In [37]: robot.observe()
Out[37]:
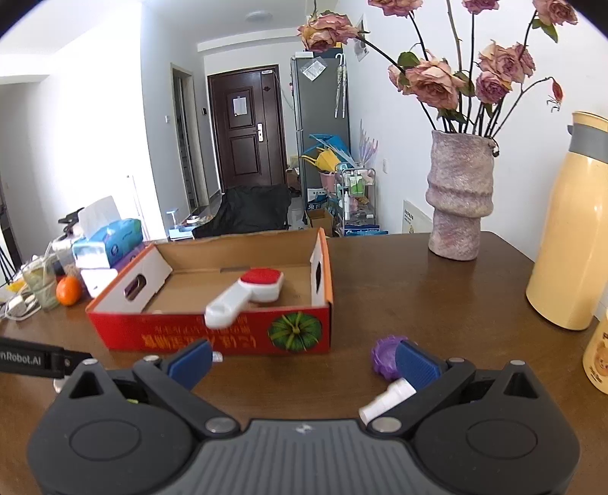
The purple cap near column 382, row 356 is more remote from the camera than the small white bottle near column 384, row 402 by 54mm.
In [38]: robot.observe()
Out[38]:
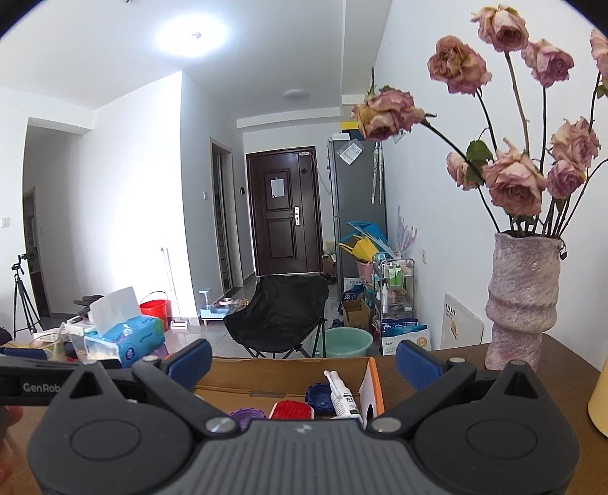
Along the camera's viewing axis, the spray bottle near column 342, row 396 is 348mm out.
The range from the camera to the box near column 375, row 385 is 321mm.
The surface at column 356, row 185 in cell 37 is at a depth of 1822mm.
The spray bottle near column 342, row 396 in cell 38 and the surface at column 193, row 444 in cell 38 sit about 333mm from each other.
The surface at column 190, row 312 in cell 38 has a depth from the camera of 2719mm.
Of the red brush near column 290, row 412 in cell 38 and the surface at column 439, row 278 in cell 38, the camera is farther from the surface at column 439, row 278 in cell 38.
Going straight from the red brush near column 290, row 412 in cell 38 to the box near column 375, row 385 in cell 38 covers 108mm.
